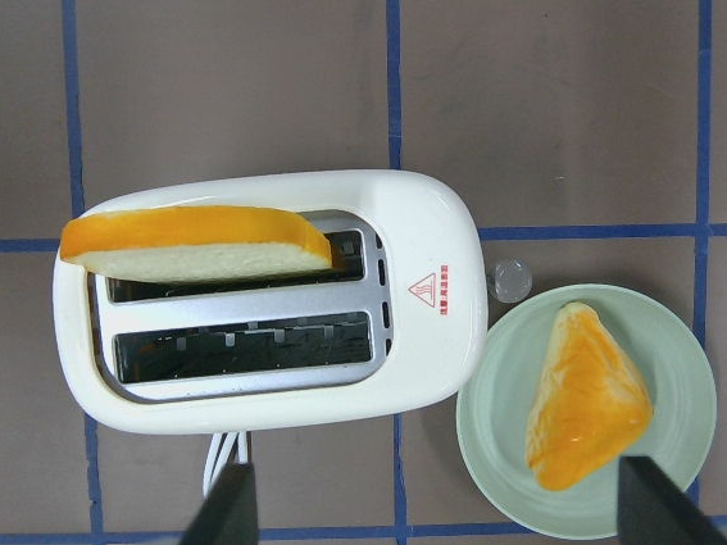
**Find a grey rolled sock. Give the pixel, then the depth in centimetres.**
no grey rolled sock in view

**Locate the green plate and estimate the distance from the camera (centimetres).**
501,448, 47.1 centimeters

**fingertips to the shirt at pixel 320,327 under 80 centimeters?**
not in frame

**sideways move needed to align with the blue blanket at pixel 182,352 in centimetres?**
not in view

